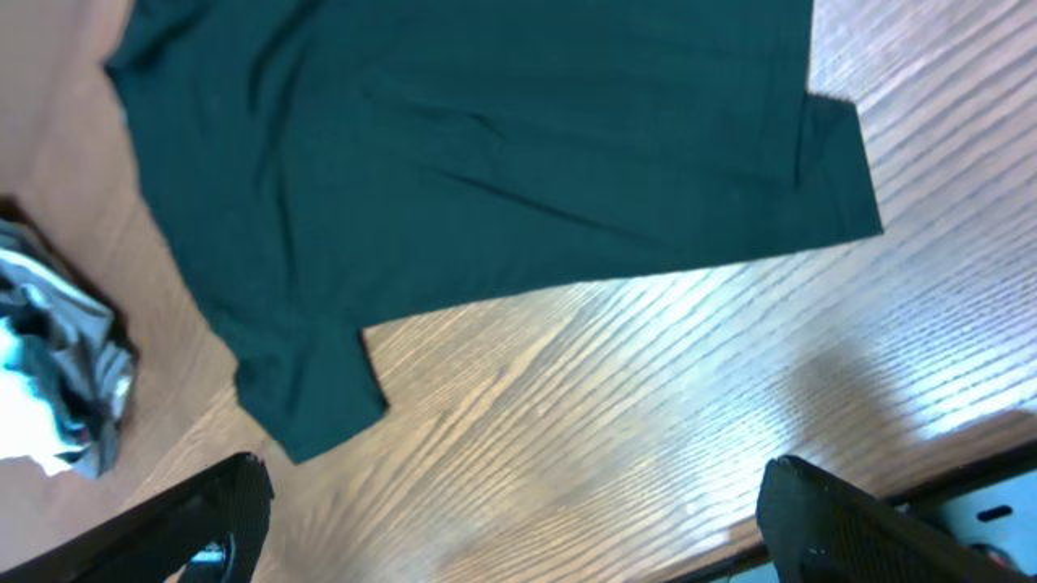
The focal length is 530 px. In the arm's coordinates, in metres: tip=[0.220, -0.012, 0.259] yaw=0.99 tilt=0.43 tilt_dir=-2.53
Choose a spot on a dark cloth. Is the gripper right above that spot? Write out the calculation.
Dark cloth: pixel (415, 156)
Where the gripper would land: (682, 240)
Error right in the image ~ -0.200 m
Error up in the image ~ 0.048 m
Image right, in the arm's axes = (cos(yaw), sin(yaw)) = (cos(0.99), sin(0.99)) = (0.549, 0.836)
Image up, in the arm's axes = (-sin(yaw), cos(yaw)) = (-0.836, 0.549)
Move = error right * image right + error up * image up = -0.200 * (0.549, 0.836) + 0.048 * (-0.836, 0.549) = (-0.150, -0.141) m
Goal = tip + move = (0.220, -0.012) + (-0.150, -0.141) = (0.070, -0.153) m
Distance to move = sqrt((-0.150)**2 + (-0.141)**2) = 0.206 m
Lined up (within 0.02 m)? 0.206 >= 0.02, so no
